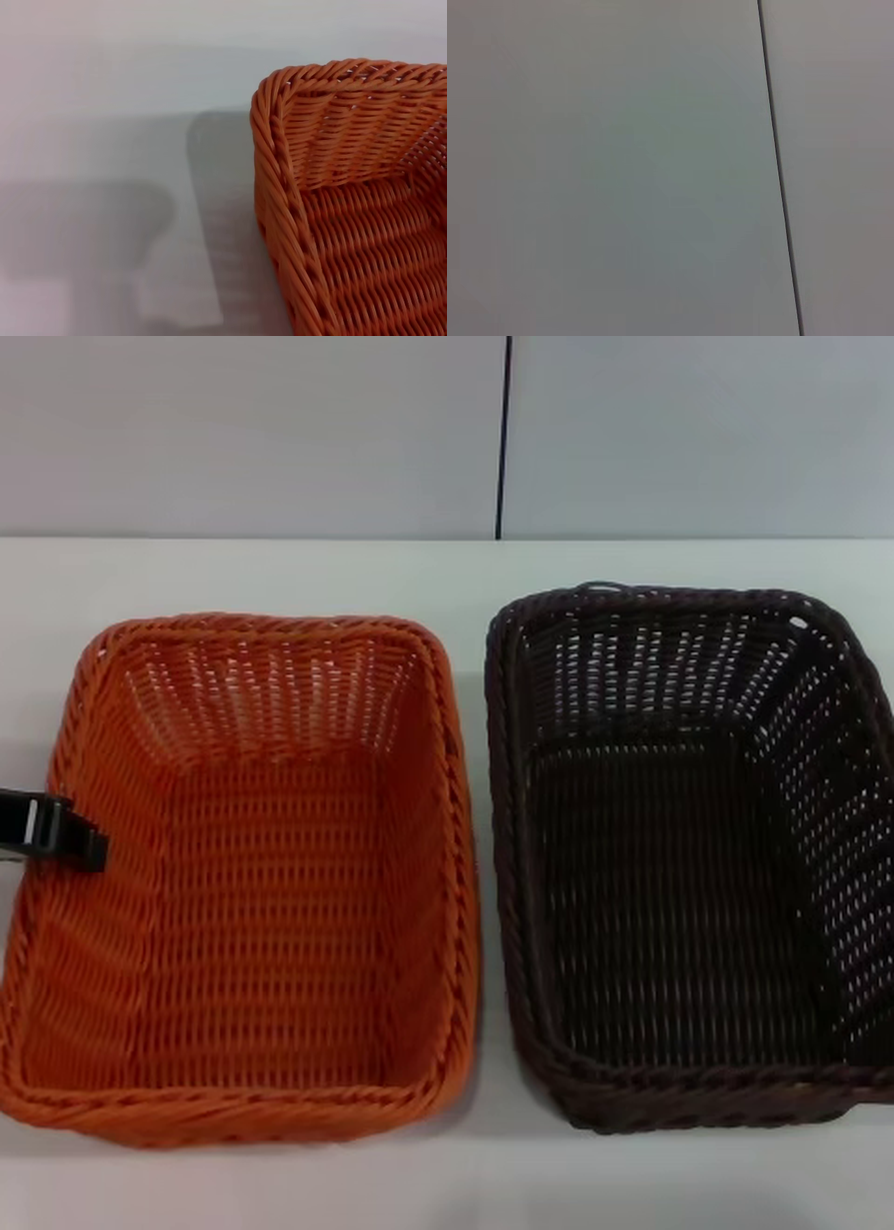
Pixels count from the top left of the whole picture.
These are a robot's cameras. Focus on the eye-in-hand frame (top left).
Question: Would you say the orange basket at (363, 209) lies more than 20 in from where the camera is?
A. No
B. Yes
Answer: A

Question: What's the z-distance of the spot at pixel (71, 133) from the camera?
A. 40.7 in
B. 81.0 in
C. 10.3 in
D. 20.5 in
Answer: C

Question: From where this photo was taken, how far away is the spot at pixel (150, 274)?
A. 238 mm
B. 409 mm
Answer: A

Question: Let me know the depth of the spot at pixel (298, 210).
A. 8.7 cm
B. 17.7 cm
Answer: B

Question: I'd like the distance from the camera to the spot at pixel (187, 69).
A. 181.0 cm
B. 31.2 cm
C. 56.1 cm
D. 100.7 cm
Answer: B

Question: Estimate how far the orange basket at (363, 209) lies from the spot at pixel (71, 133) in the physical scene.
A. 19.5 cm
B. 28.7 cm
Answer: A

